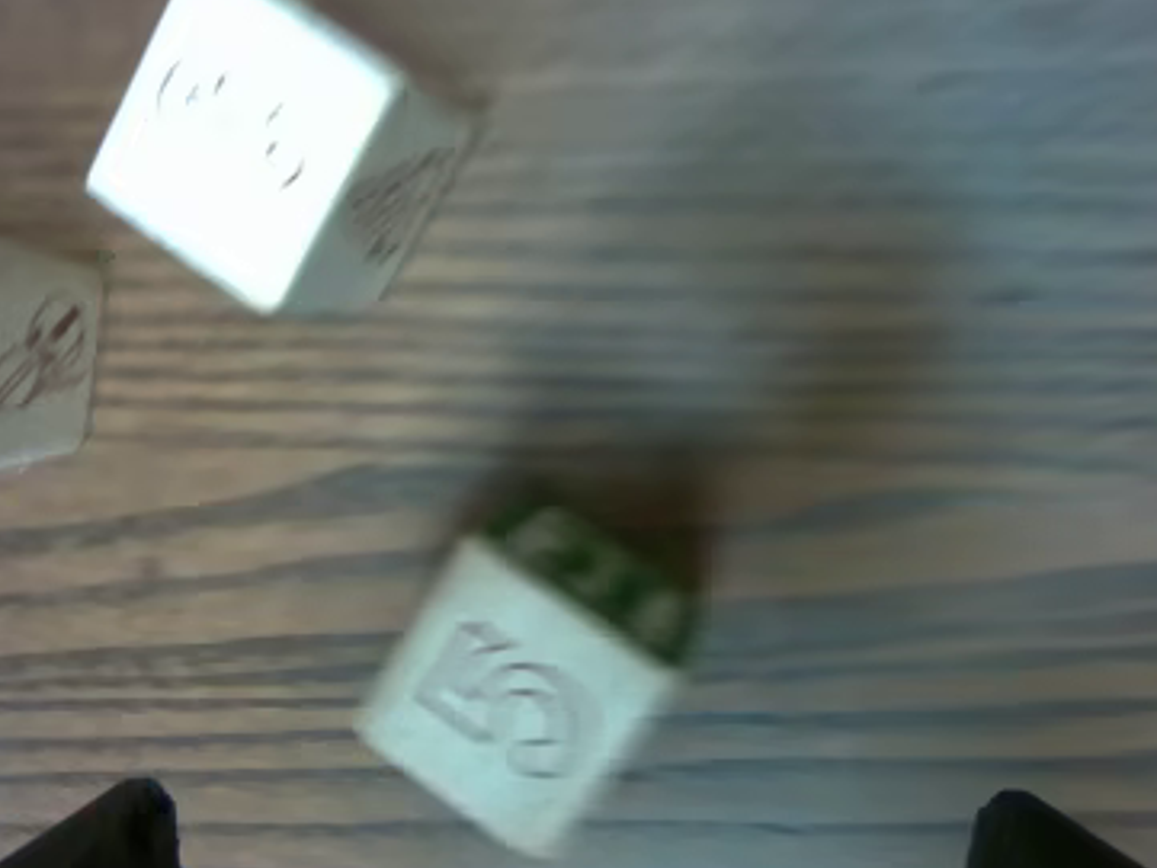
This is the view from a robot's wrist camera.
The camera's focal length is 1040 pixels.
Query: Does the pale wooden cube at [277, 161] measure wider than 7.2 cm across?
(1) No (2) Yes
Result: 1
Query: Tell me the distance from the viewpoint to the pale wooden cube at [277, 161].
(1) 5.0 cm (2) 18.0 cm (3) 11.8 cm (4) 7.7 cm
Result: 3
